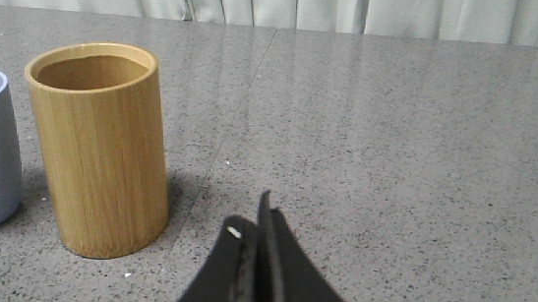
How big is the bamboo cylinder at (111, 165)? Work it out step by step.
Actual size ≈ 15.1 cm
Endpoints: (85, 43), (130, 253)
Size in pixels = √((130 - 85)² + (253 - 43)²) = 215 px
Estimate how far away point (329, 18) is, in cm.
78.2
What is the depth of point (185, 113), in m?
0.530
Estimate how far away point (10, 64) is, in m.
0.645
